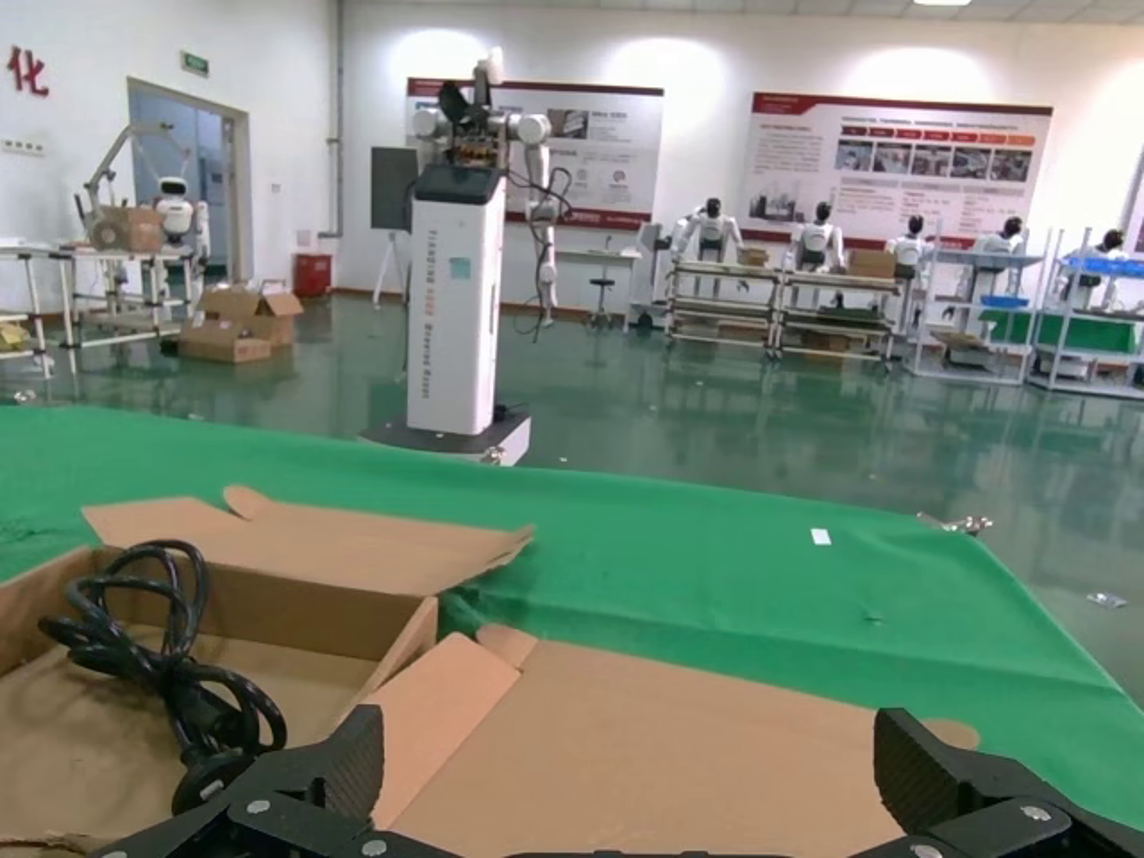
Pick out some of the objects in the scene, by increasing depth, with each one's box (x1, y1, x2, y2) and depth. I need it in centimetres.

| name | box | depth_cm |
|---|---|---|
| black power cable | [39, 540, 288, 813] | 33.7 |
| brown cardboard box | [365, 627, 901, 858] | 37.2 |
| brown cardboard box | [0, 488, 531, 858] | 45.1 |
| white mobile robot | [363, 50, 565, 465] | 256.0 |
| metal rack | [0, 245, 68, 379] | 382.7 |
| brown cardboard box | [89, 207, 164, 254] | 421.6 |
| brown cardboard box | [179, 313, 272, 365] | 466.0 |
| metal rack | [61, 248, 200, 350] | 476.7 |
| humanoid robot | [1060, 229, 1128, 309] | 544.8 |
| metal rack | [908, 225, 1047, 386] | 586.2 |
| metal rack | [772, 272, 899, 366] | 605.6 |
| brown cardboard box | [845, 248, 896, 281] | 610.2 |
| wall poster board | [736, 93, 1053, 247] | 628.8 |
| humanoid robot | [672, 198, 744, 299] | 642.3 |
| metal rack | [665, 261, 781, 354] | 647.8 |
| wall poster board | [406, 79, 663, 231] | 657.6 |
| red box | [293, 254, 332, 299] | 688.2 |

